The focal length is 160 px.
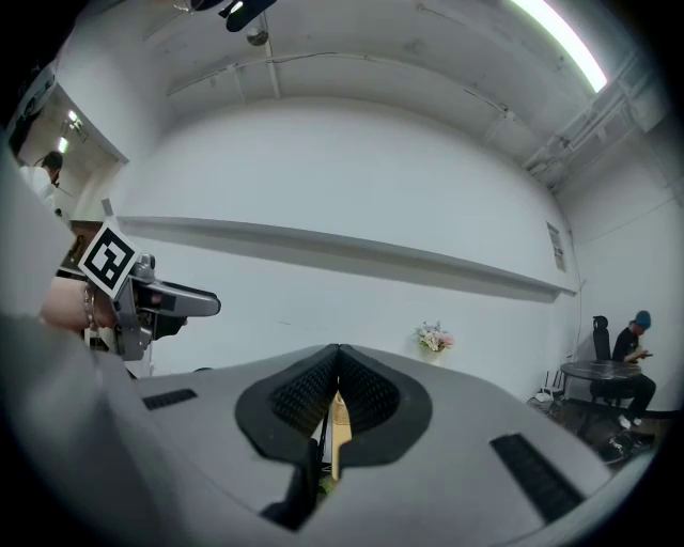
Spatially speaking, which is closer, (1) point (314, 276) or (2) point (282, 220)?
(2) point (282, 220)

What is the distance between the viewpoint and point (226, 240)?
37.01 inches

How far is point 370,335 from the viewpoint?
2.839ft

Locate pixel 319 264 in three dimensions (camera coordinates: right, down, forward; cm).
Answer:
(-14.1, -2.8, 94.0)

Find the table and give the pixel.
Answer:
(337, 431)

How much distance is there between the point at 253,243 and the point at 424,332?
1.14 meters

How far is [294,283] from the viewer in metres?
0.91

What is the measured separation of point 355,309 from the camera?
2.937ft

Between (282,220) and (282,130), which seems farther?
(282,130)

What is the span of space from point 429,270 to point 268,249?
102.9cm

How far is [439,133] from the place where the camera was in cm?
114.6

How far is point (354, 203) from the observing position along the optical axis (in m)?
0.87

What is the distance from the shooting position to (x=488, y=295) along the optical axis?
3.167 feet

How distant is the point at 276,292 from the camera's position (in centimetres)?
89.0

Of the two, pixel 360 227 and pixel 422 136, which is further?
pixel 422 136

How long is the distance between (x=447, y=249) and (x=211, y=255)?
1500 millimetres

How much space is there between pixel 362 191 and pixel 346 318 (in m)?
0.74

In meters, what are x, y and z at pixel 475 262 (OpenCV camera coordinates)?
(0.821, -0.042, 0.839)
